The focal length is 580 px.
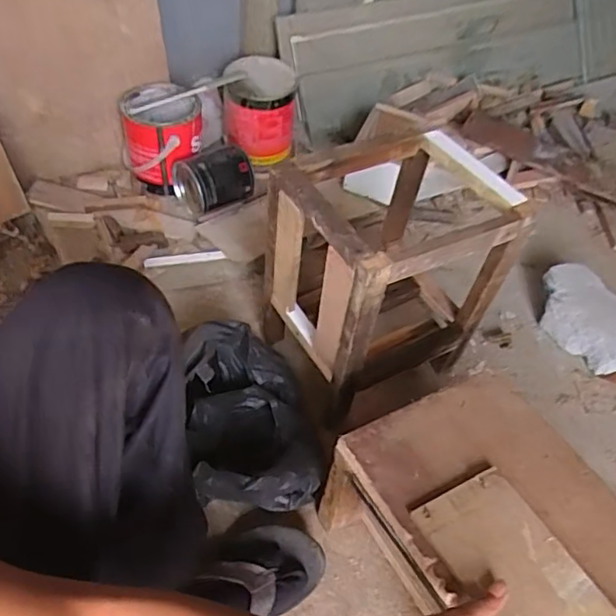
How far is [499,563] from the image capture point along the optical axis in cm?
52.6

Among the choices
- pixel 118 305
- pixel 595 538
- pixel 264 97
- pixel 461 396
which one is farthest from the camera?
pixel 264 97

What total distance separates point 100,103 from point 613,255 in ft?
3.54

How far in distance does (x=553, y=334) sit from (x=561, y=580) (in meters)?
0.58

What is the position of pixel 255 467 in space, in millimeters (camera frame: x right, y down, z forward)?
(-70, 209, 728)

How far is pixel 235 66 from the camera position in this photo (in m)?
1.32

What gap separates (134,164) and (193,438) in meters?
0.68

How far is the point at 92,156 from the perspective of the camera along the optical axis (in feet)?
4.04

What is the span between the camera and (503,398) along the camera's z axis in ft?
2.20

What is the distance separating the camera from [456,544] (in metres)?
0.54

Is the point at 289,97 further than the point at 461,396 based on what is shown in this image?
Yes

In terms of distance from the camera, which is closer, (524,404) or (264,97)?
(524,404)

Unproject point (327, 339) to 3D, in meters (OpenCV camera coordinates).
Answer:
(0.023, 0.048, 0.786)

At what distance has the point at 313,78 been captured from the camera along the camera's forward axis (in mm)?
1384

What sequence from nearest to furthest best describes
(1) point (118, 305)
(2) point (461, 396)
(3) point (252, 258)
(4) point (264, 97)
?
(1) point (118, 305), (2) point (461, 396), (3) point (252, 258), (4) point (264, 97)

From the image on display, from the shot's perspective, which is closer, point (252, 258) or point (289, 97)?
point (252, 258)

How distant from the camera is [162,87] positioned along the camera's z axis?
1201 millimetres

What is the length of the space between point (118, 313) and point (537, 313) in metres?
0.88

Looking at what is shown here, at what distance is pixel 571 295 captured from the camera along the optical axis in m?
1.04

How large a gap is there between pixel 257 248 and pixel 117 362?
68.8 centimetres

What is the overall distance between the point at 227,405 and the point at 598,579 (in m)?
0.49

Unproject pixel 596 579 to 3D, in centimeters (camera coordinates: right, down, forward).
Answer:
(27.4, 26.3, 54.1)

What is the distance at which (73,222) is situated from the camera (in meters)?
1.13
